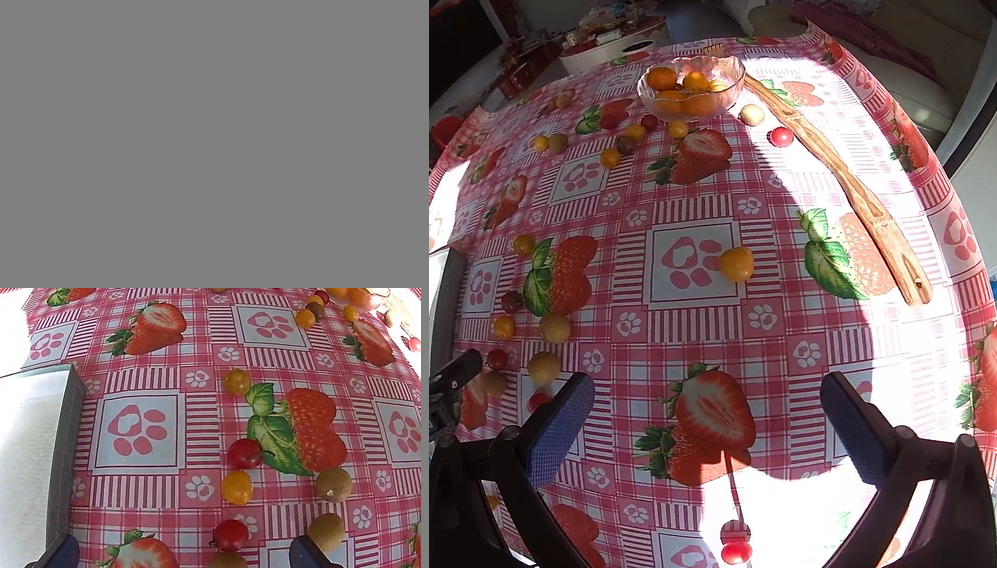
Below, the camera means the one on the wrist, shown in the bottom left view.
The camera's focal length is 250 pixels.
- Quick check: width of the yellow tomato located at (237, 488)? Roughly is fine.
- 2 centimeters
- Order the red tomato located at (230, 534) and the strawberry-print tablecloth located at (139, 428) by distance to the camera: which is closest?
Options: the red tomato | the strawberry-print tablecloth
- the red tomato
